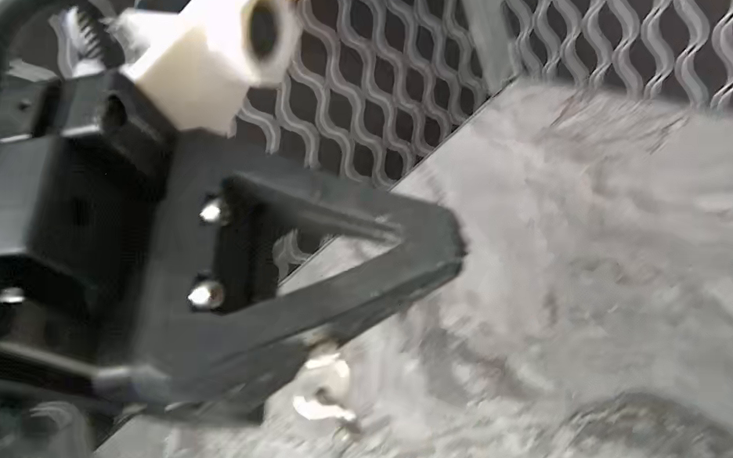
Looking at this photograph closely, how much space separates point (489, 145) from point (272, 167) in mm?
580

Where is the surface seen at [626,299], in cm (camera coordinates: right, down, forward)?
(22.6, 5.7, 44.6)

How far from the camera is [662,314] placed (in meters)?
0.423

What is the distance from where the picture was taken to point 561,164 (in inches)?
23.60

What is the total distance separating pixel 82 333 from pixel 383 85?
644 mm

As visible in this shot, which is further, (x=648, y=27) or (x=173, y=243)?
(x=648, y=27)

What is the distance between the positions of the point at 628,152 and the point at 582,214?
9.9 centimetres

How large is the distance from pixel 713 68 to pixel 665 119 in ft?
0.241

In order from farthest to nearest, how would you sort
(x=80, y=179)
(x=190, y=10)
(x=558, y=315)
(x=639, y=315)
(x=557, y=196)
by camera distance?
1. (x=557, y=196)
2. (x=558, y=315)
3. (x=639, y=315)
4. (x=190, y=10)
5. (x=80, y=179)

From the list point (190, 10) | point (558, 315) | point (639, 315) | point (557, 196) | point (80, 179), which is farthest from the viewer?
point (557, 196)

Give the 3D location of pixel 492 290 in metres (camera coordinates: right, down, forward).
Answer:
(0.125, 0.056, 0.513)

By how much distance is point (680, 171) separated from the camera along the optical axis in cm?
51.9

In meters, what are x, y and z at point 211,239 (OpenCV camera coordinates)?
(-0.039, 0.002, 0.136)

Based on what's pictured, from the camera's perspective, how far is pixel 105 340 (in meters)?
0.129

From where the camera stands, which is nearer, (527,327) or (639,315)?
(639,315)

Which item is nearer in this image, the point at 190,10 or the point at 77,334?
the point at 77,334

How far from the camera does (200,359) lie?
0.124 m

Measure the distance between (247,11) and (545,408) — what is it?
1.168ft

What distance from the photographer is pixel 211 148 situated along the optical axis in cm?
14.6

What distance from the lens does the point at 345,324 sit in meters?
0.133

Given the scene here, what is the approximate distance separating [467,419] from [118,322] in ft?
1.174

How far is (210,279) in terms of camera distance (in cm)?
13.3

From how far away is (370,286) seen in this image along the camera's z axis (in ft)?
0.429
